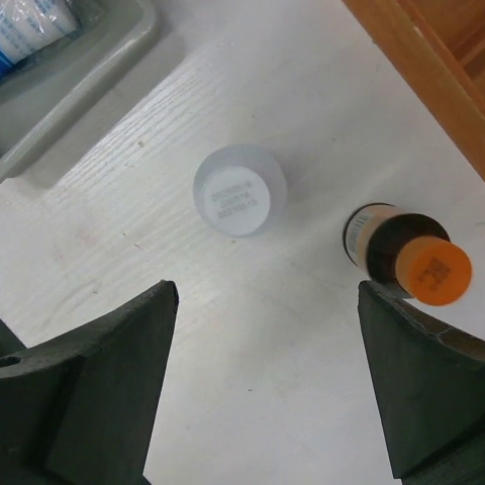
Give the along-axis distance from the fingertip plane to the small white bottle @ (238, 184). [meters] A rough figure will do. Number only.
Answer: 0.03
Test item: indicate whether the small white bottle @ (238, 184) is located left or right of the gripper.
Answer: left
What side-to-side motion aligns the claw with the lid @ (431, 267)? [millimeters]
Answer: right by 69
